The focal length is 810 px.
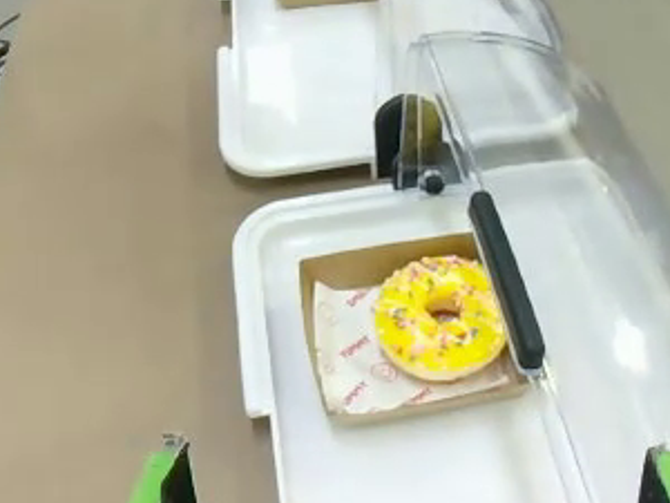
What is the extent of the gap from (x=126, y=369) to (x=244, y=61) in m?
0.346

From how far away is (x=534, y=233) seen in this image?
0.604m

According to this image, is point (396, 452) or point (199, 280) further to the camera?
point (199, 280)

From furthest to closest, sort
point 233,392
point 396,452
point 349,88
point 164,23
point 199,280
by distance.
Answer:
point 164,23
point 349,88
point 199,280
point 233,392
point 396,452

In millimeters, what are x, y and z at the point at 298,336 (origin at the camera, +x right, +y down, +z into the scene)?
(-26, 59, 561)

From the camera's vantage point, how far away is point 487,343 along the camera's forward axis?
0.518 metres

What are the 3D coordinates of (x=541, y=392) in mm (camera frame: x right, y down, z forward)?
(135, 93, 515)

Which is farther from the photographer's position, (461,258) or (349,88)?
(349,88)

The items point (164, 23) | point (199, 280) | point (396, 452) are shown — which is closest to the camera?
point (396, 452)

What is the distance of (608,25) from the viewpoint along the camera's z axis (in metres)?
2.240

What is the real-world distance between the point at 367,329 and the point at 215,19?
17.25 inches

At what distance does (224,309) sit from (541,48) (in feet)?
0.953

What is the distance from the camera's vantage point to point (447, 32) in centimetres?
50.2

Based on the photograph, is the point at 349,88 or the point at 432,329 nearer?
the point at 432,329

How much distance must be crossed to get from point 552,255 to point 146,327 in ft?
1.007

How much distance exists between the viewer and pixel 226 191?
2.195ft

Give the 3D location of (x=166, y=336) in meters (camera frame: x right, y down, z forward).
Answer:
(-0.123, 0.062, 0.580)

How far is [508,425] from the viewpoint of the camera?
50.4 cm

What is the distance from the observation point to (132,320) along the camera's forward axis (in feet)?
1.945

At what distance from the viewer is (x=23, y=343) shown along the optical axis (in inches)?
23.11

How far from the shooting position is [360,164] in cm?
67.1

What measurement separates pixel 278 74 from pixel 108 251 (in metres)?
0.240

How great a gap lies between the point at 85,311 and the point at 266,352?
160 millimetres
